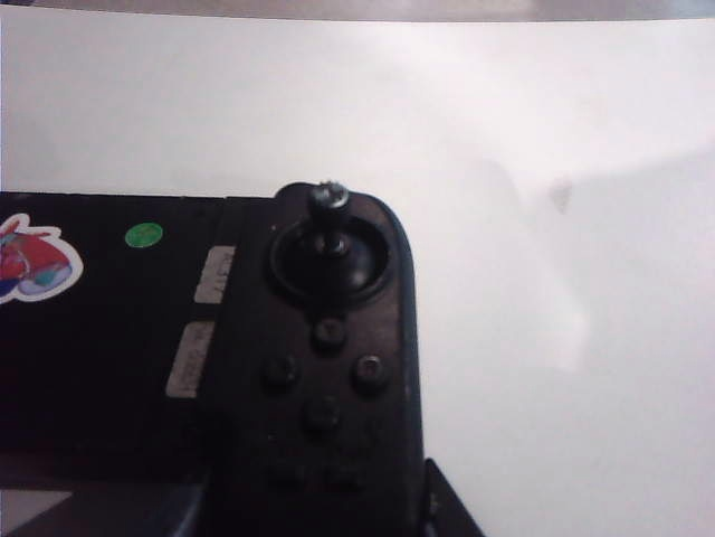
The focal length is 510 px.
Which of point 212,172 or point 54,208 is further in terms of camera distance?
point 212,172

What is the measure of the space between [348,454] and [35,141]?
18.8 centimetres

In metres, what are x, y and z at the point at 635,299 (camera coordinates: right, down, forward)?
(0.085, 0.010, 0.159)

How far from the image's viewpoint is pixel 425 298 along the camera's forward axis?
160 millimetres

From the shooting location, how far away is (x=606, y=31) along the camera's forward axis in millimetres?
242

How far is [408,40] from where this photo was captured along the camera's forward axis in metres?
0.24

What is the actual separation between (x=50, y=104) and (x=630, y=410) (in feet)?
0.79

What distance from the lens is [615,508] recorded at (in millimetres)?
126

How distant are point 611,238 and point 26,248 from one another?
17.8cm

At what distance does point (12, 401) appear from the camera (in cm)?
11.0

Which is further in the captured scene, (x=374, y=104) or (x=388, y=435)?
(x=374, y=104)

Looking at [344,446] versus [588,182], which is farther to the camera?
[588,182]

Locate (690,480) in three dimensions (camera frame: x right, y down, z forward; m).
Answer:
(0.083, 0.054, 0.130)

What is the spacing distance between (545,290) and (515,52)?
0.420 ft

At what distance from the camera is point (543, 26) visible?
245 millimetres

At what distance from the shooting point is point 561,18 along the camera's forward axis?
249mm

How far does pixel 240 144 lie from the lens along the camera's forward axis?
0.655ft

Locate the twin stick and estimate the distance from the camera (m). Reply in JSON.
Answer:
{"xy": [329, 200], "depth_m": 0.106}
